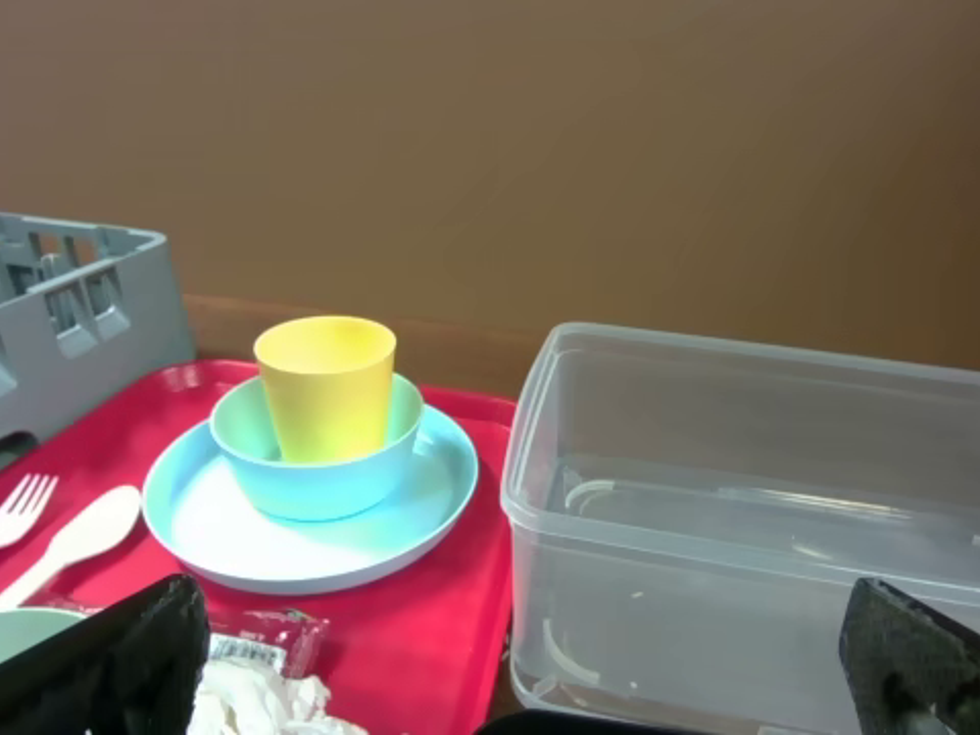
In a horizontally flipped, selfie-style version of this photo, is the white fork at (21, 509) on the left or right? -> right
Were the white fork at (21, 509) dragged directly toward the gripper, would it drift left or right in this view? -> right
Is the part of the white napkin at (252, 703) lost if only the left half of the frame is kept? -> no
